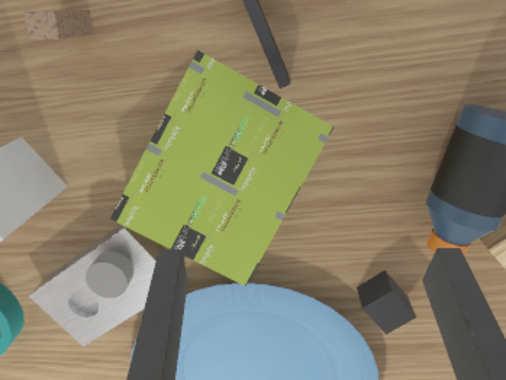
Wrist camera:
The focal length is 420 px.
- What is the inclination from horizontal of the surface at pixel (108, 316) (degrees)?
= 0
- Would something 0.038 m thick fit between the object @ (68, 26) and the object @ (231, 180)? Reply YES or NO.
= YES
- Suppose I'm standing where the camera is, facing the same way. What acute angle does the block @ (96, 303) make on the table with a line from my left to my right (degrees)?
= 37
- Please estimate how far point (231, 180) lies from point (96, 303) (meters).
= 0.194
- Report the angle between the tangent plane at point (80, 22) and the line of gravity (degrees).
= 0
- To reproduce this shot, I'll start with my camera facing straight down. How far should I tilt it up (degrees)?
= 24
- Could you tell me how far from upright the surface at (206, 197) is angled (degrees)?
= 73
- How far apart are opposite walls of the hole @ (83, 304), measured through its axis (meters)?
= 0.030
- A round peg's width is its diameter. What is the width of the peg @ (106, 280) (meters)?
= 0.038
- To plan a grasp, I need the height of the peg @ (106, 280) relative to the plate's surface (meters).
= 0.018
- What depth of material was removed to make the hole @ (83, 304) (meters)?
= 0.007
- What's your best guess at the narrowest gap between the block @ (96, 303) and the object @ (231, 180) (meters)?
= 0.016
